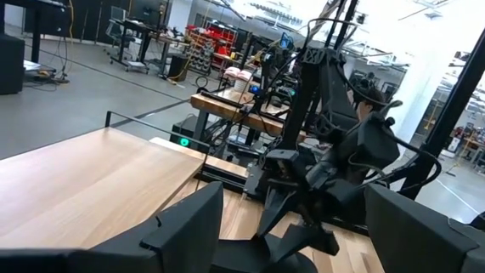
In this wrist-cam shot, is the plank located at <89, 184> on the left or the right side of the fingers?

left

Along the viewing direction, how far away is the plank located at <89, 184>?

approx. 34.1cm

